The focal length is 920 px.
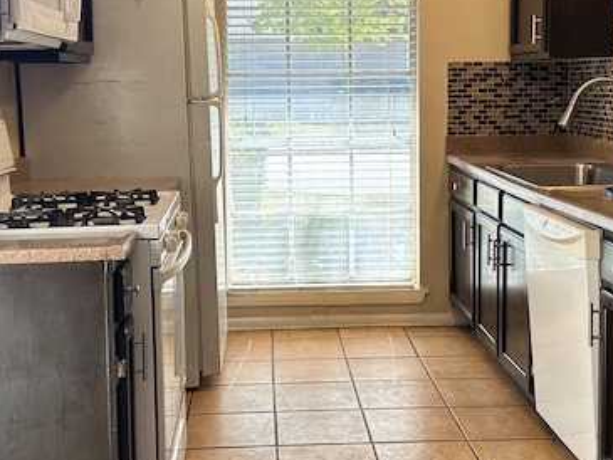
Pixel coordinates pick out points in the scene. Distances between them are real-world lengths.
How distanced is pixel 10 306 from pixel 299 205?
252cm

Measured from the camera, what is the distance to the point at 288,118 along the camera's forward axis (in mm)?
4511

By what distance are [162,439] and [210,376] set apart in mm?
1399

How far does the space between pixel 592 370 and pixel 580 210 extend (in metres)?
0.46

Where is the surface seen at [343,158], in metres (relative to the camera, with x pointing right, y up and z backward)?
(0.18, 0.35, -4.56)

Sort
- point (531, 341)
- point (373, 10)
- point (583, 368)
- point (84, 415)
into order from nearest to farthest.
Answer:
point (84, 415) → point (583, 368) → point (531, 341) → point (373, 10)

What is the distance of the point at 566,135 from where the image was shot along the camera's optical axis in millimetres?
4574

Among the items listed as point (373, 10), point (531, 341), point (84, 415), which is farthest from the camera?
point (373, 10)

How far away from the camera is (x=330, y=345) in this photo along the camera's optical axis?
438 cm

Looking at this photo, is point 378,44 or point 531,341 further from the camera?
point 378,44

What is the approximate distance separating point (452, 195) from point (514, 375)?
1207 millimetres

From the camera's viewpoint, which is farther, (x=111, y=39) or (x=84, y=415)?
(x=111, y=39)

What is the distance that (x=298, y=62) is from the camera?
14.6ft

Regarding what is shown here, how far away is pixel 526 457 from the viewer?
309 centimetres

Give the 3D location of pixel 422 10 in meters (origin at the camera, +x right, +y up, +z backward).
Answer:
(0.56, 1.06, -4.40)

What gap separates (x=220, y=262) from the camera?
3.90 meters

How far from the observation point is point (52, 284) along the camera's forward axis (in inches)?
85.3

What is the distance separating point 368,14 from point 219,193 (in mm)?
1251

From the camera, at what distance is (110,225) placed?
94.5 inches

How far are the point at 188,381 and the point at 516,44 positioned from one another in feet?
7.16

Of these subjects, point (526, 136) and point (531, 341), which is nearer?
point (531, 341)

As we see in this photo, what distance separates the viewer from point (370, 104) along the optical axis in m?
4.52

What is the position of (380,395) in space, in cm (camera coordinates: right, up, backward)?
(29, -65, -368)
